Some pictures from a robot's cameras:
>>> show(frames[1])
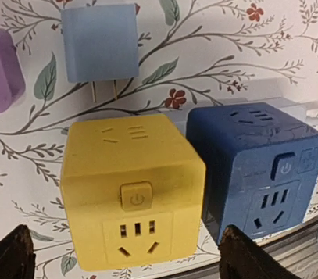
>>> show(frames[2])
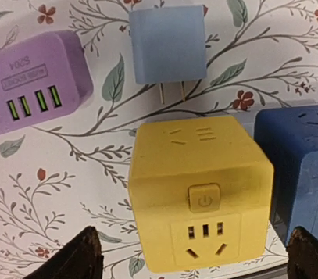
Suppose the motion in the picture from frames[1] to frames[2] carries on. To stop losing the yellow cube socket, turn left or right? Right.
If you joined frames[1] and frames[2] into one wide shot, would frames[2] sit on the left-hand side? Yes.
